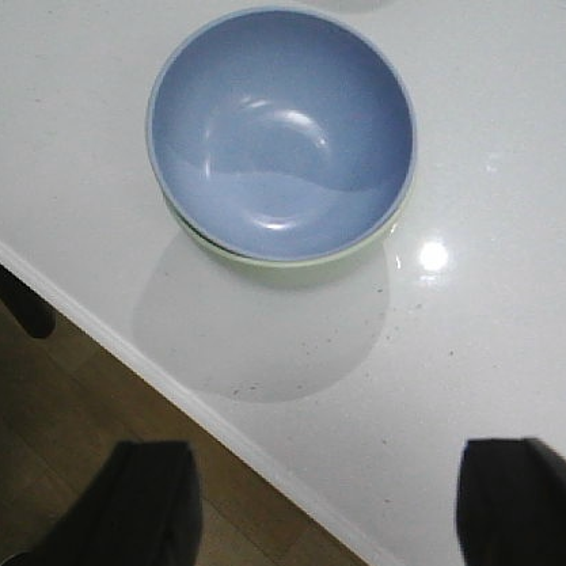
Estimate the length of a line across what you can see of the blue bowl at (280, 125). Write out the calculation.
Actual size ≈ 13.2 cm
Edges: (147, 135), (413, 135)
Size in the image = 413 − 147 = 266 px
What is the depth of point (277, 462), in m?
0.329
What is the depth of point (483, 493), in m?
0.098
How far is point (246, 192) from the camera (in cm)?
38.9
